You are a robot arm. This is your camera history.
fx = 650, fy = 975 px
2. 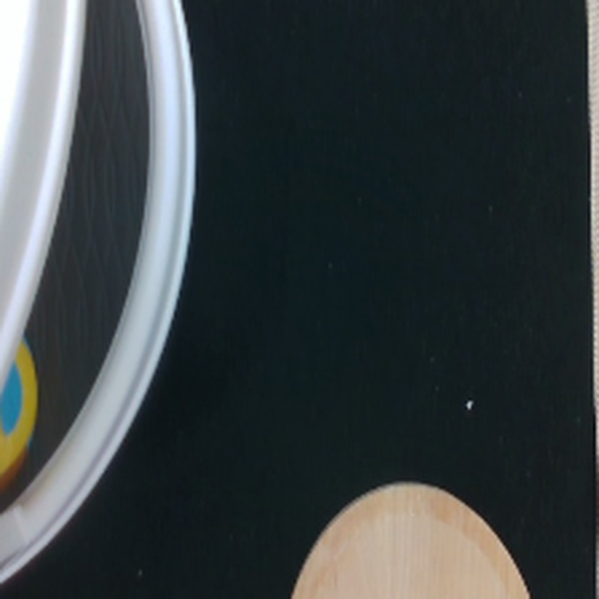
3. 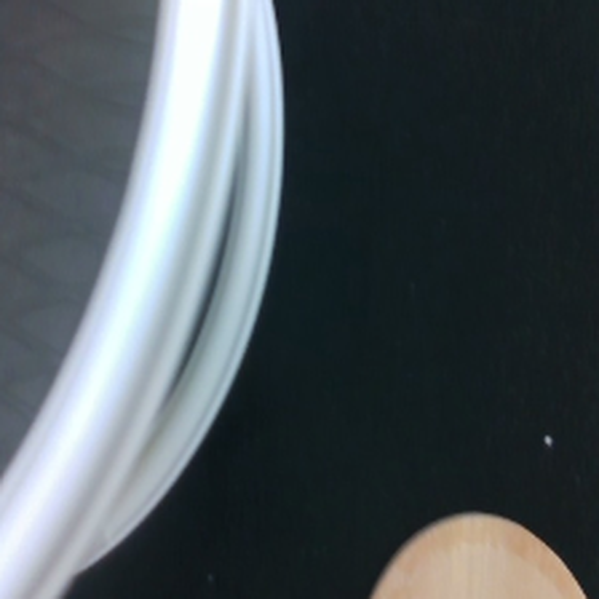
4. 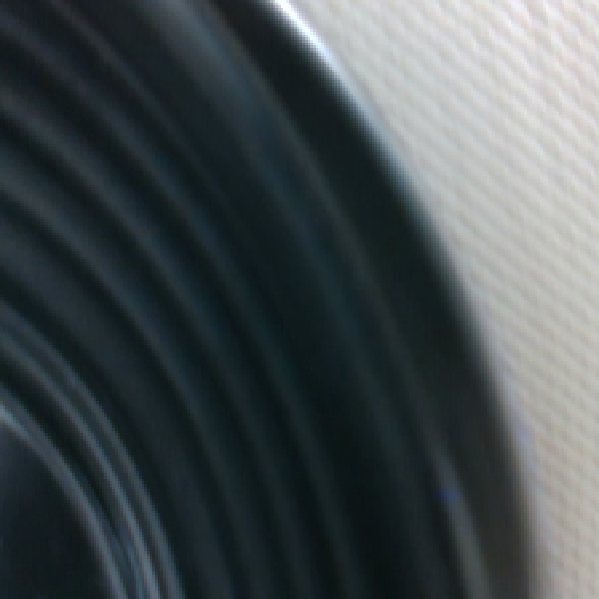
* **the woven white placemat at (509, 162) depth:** 9.4 cm
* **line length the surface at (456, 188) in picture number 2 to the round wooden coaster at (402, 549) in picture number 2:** 12.3 cm
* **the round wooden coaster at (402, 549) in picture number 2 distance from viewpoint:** 32.3 cm
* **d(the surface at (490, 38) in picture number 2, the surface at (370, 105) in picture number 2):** 6.5 cm
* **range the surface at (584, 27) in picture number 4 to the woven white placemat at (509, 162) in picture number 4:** 1.6 cm
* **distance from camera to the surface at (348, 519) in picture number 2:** 32.4 cm
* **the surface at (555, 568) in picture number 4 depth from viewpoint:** 9.9 cm
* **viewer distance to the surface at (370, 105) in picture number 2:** 33.3 cm
